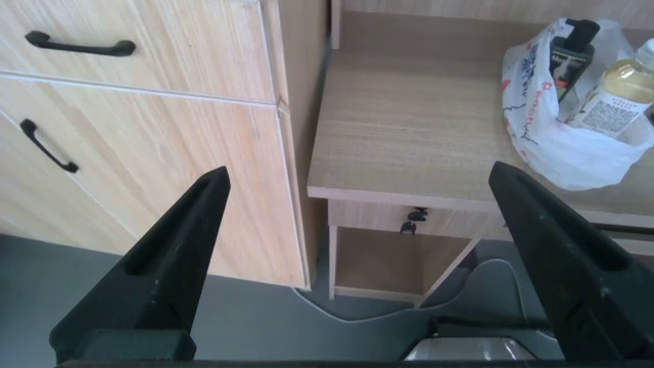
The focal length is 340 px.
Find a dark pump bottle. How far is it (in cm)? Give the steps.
Location: (570, 50)
Endpoints: (551, 42), (585, 67)
Span in pixels = √((585 - 551)² + (67 - 42)²) = 42 px
Real span ≈ 6.5 cm
Distance = focal length · real span / span in pixels = 340 · 6.5 / 42 = 52.6 cm
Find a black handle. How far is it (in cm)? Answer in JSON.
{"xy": [124, 49], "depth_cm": 37.7}
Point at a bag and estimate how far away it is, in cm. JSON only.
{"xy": [585, 159], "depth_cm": 44.0}
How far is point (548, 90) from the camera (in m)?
0.467
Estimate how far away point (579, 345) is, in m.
0.084
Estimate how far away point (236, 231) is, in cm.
76.3
